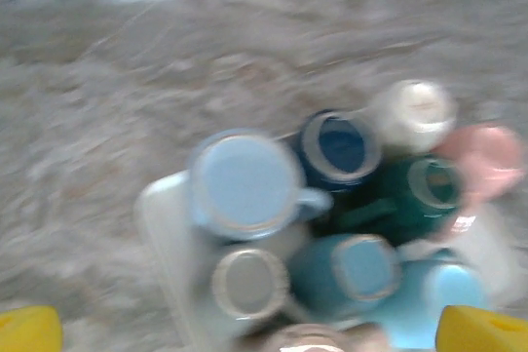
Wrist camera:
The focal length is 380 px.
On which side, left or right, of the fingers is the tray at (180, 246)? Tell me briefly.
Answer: Going by the photo, left.
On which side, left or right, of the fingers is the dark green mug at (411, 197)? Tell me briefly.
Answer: Going by the photo, right.
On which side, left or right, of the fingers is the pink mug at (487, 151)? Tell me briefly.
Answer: Going by the photo, right.
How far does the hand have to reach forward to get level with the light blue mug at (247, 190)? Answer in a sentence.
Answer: It's 8.9in.
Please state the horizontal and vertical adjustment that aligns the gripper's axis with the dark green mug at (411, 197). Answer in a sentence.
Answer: Shift 5.6in right and 3.2in down.
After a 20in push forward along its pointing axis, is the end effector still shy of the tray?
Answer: no
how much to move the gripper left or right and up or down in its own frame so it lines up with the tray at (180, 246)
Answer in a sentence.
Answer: The gripper should go 2.6in left and 6.0in down.
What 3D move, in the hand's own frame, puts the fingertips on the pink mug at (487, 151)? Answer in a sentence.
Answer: You'd move 9.0in right, 2.2in down and 10.7in forward.
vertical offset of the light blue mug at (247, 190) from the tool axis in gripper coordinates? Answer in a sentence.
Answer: You'd move 3.0in down.
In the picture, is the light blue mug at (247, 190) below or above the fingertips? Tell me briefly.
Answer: The light blue mug at (247, 190) appears above the fingertips in the picture.
